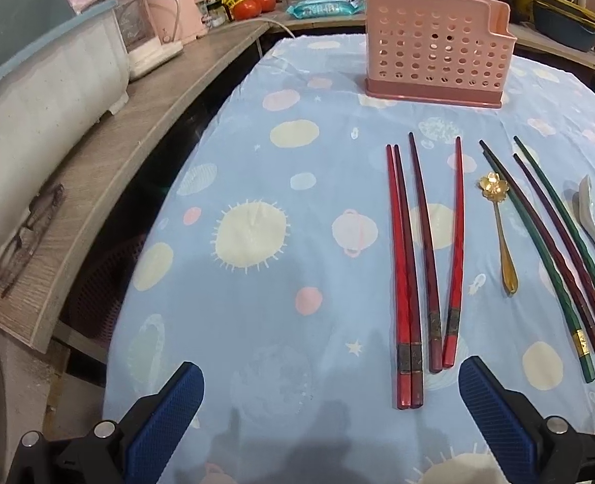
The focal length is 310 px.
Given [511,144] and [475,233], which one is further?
[511,144]

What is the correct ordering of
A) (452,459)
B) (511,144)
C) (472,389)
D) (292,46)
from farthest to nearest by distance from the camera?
(292,46)
(511,144)
(452,459)
(472,389)

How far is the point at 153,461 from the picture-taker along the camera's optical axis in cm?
6.5

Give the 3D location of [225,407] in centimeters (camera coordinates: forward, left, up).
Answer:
(17.1, 4.7, -10.1)

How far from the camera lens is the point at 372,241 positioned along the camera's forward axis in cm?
22.6

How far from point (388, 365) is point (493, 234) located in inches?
5.37

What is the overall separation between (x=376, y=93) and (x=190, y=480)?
0.42 metres

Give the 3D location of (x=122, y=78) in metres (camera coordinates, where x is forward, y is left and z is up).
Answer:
(0.374, 0.270, 0.252)

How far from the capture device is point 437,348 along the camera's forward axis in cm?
16.9

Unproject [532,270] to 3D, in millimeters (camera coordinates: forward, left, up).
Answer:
(187, -176, -18)

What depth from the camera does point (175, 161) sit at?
24.89 inches

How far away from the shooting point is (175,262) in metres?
0.25

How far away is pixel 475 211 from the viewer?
228 mm

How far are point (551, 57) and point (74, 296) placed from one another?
122.4 cm

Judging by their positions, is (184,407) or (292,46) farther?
(292,46)

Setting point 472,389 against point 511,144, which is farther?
point 511,144

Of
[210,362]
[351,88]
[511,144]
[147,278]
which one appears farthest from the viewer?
[351,88]

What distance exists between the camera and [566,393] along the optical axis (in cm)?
12.7

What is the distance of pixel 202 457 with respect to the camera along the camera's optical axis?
0.15 meters

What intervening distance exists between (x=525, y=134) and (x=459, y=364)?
29.1 cm

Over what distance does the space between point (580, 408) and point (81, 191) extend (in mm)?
472

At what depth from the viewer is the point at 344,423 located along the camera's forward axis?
0.15m

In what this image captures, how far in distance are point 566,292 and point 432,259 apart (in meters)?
0.12
